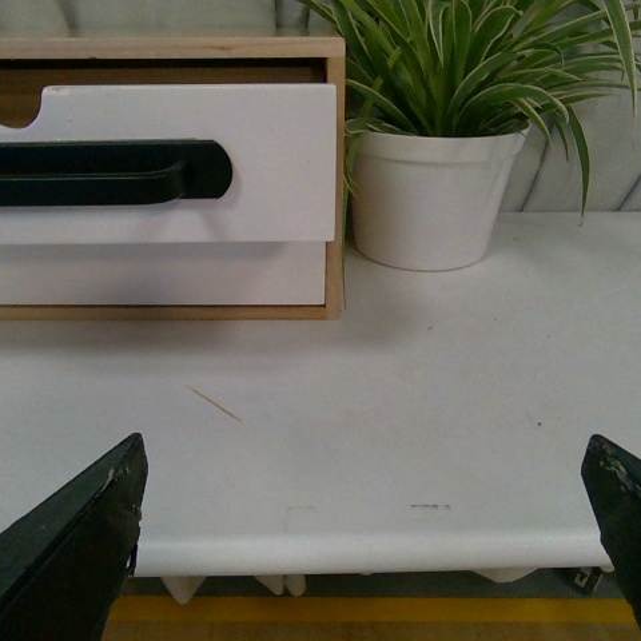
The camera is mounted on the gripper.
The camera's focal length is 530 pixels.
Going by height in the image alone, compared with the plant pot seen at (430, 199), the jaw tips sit lower.
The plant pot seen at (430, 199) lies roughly 413 millimeters from the fingertips.
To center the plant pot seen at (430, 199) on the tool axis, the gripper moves 99 millimeters to the right and 70 millimeters down.
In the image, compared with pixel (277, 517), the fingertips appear higher.
